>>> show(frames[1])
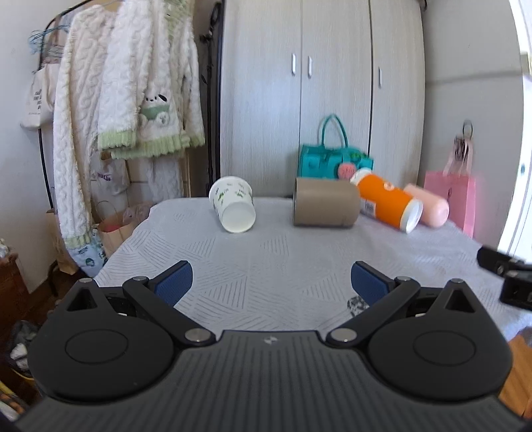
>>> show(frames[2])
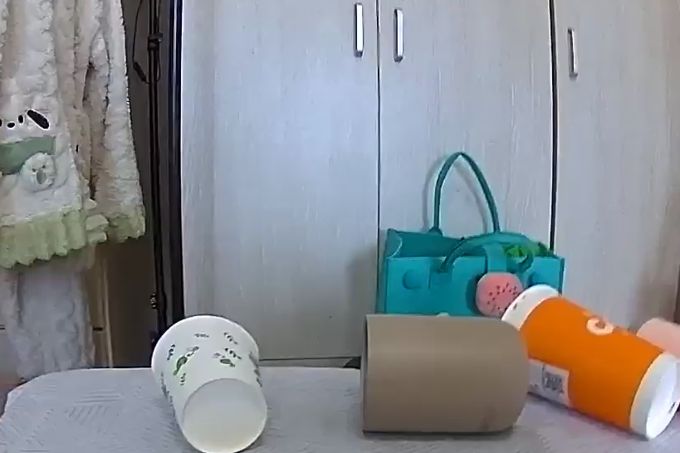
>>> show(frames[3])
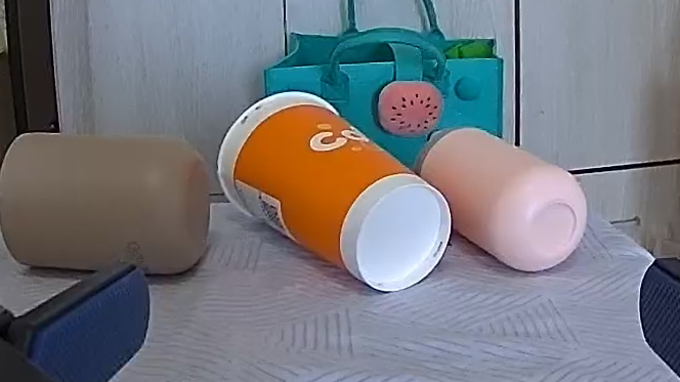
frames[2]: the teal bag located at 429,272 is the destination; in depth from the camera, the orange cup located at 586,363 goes farther
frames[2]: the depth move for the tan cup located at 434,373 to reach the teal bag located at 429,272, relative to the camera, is farther
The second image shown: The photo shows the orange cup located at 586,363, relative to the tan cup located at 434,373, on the right.
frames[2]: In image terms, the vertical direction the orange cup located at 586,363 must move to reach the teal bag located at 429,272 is up.
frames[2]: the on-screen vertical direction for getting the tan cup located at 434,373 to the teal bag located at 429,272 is up
